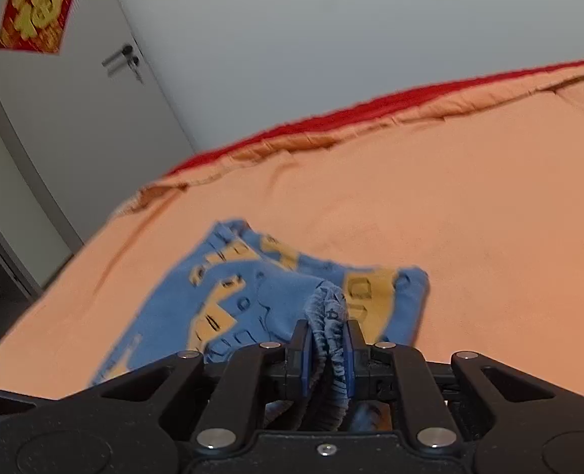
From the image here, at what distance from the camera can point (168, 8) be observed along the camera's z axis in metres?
1.340

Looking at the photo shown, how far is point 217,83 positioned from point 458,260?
4.943 feet

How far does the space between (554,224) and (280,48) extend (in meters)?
1.353

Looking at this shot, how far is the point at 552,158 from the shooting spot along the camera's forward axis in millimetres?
252

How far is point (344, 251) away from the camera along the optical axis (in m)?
0.282

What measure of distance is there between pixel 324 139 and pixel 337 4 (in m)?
0.983

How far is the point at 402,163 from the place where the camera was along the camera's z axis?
0.354 m

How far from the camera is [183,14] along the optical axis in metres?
1.340

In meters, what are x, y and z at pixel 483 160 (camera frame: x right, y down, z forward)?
(0.168, -0.068, 0.294)

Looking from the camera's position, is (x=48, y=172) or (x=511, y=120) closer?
(x=511, y=120)

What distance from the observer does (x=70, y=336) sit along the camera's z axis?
0.387 metres

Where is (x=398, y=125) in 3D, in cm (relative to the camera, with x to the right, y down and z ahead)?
(12.8, -13.8, 43.1)

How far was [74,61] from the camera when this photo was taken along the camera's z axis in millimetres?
1397

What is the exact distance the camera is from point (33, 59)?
1.357 metres

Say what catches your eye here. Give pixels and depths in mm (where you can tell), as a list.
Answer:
- white door (71, 93): 1454 mm
- pants (233, 294)

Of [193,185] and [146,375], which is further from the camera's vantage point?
[193,185]

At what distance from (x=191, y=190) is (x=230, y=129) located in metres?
1.088

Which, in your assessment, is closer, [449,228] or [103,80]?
[449,228]
